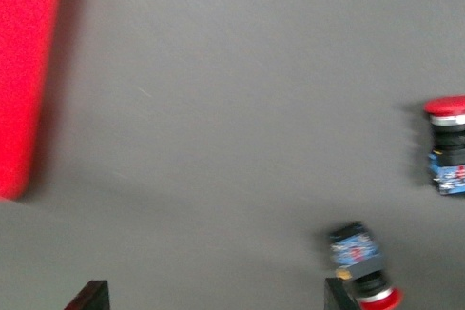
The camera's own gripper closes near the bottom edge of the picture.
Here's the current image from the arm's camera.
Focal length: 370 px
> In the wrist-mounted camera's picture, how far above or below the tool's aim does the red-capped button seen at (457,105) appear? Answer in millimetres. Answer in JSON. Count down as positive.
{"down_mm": -97}
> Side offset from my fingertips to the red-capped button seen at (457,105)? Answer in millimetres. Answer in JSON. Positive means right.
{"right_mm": 176}
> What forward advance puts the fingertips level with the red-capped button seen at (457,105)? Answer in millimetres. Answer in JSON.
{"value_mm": 126}
